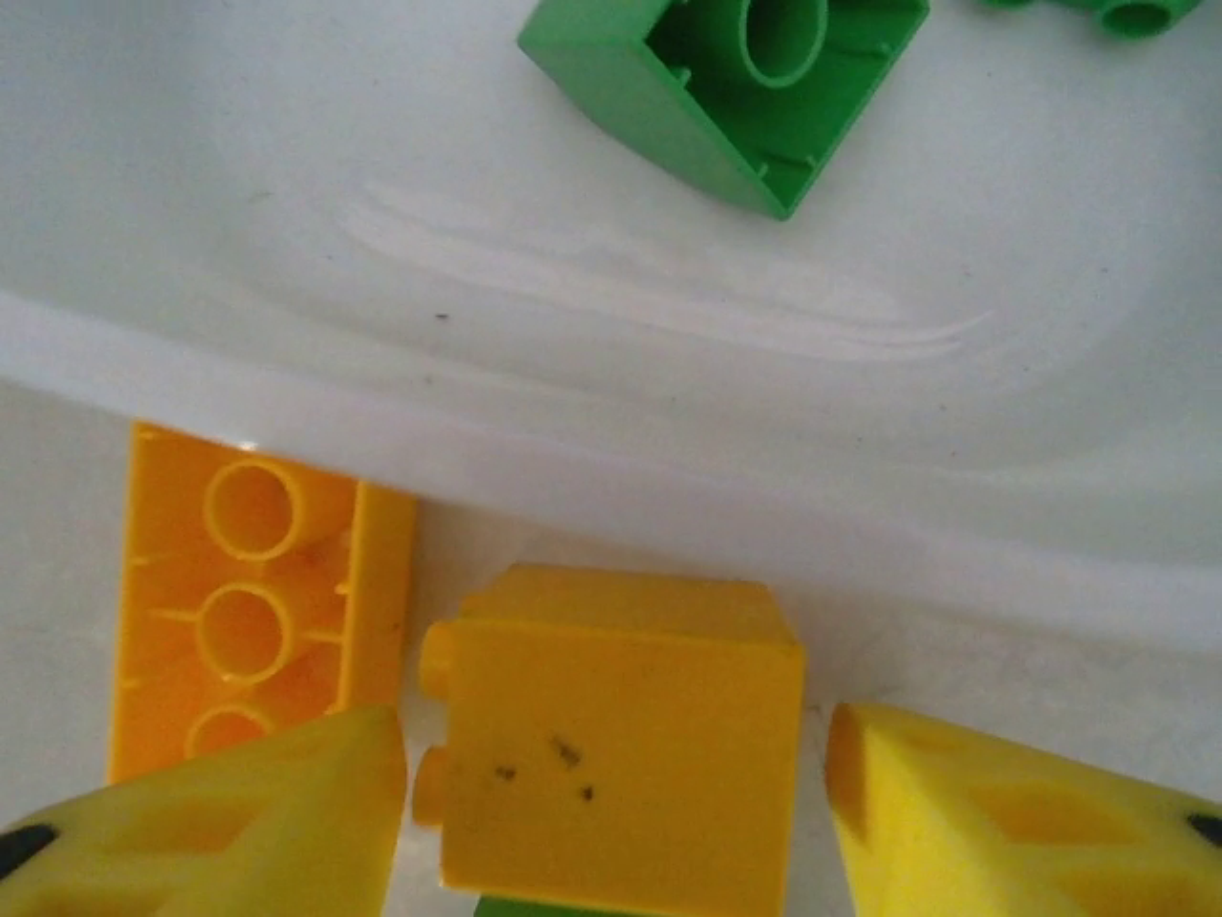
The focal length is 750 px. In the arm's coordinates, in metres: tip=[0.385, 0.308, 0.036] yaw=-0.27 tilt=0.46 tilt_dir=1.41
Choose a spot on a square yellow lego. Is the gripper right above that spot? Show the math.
Square yellow lego: at (608, 755)
Where the gripper would land: (614, 744)
Offset right in the image ≈ 0.000 m
Offset up in the image ≈ 0.003 m
Image right, in the arm's axes = (cos(yaw), sin(yaw)) = (cos(-0.27), sin(-0.27)) = (0.964, -0.267)
Image up, in the arm's axes = (-sin(yaw), cos(yaw)) = (0.267, 0.964)
Move = offset right · image right + offset up · image up = 0.000 · (0.964, -0.267) + 0.003 · (0.267, 0.964) = (0.001, 0.003) m
Goal = tip + move = (0.385, 0.308) + (0.001, 0.003) = (0.386, 0.311) m
Length of the move = √(0.001² + 0.003²) = 0.003 m
Lined up (within 0.02 m)? 0.003 < 0.02, so yes
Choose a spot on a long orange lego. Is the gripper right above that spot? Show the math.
Long orange lego: at (239, 602)
Where the gripper would land: (614, 744)
Offset right in the image ≈ -0.048 m
Offset up in the image ≈ 0.018 m
Image right, in the arm's axes = (cos(yaw), sin(yaw)) = (cos(-0.27), sin(-0.27)) = (0.964, -0.267)
Image up, in the arm's axes = (-sin(yaw), cos(yaw)) = (0.267, 0.964)
Move = offset right · image right + offset up · image up = -0.048 · (0.964, -0.267) + 0.018 · (0.267, 0.964) = (-0.041, 0.030) m
Goal = tip + move = (0.385, 0.308) + (-0.041, 0.030) = (0.344, 0.338) m
Length of the move = √((-0.041)² + 0.030²) = 0.051 m
Lined up (within 0.02 m)? 0.051 ≥ 0.02, so no
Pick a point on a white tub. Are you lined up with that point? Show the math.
White tub: at (669, 383)
Where the gripper would land: (614, 744)
Offset right in the image ≈ 0.008 m
Offset up in the image ≈ 0.046 m
Image right, in the arm's axes = (cos(yaw), sin(yaw)) = (cos(-0.27), sin(-0.27)) = (0.964, -0.267)
Image up, in the arm's axes = (-sin(yaw), cos(yaw)) = (0.267, 0.964)
Move = offset right · image right + offset up · image up = 0.008 · (0.964, -0.267) + 0.046 · (0.267, 0.964) = (0.020, 0.042) m
Goal = tip + move = (0.385, 0.308) + (0.020, 0.042) = (0.405, 0.350) m
Length of the move = √(0.020² + 0.042²) = 0.047 m
Lined up (within 0.02 m)? 0.047 ≥ 0.02, so no
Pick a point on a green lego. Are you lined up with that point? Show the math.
Green lego: at (736, 86)
Where the gripper would land: (614, 744)
Offset right in the image ≈ 0.016 m
Offset up in the image ≈ 0.080 m
Image right, in the arm's axes = (cos(yaw), sin(yaw)) = (cos(-0.27), sin(-0.27)) = (0.964, -0.267)
Image up, in the arm's axes = (-sin(yaw), cos(yaw)) = (0.267, 0.964)
Move = offset right · image right + offset up · image up = 0.016 · (0.964, -0.267) + 0.080 · (0.267, 0.964) = (0.037, 0.073) m
Goal = tip + move = (0.385, 0.308) + (0.037, 0.073) = (0.422, 0.381) m
Length of the move = √(0.037² + 0.073²) = 0.082 m
Lined up (within 0.02 m)? 0.082 ≥ 0.02, so no
